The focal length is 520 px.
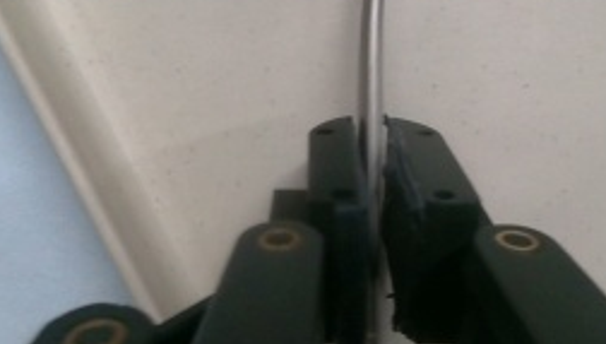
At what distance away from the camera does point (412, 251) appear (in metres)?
0.080

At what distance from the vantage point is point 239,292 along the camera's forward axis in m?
0.067

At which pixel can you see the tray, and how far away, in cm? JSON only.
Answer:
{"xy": [604, 70], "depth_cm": 12.1}

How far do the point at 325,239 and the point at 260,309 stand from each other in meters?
0.020

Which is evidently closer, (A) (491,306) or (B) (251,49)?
(A) (491,306)

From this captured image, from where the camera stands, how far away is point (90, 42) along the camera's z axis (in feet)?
0.357

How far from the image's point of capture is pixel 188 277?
0.338ft

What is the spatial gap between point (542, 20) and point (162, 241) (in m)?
0.098

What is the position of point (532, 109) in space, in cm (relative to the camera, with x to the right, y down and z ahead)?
(5.2, -1.4, 11.7)

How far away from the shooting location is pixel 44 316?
10.3cm

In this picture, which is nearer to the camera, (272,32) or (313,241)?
(313,241)

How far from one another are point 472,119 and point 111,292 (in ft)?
0.278

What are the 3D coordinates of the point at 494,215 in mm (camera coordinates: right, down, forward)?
(42, 10, 113)

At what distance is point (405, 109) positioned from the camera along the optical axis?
4.49 inches

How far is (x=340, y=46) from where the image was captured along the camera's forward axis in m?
0.115

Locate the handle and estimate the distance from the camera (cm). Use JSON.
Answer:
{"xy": [371, 34], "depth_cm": 11.5}

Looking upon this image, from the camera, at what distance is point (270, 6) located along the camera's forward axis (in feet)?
0.375
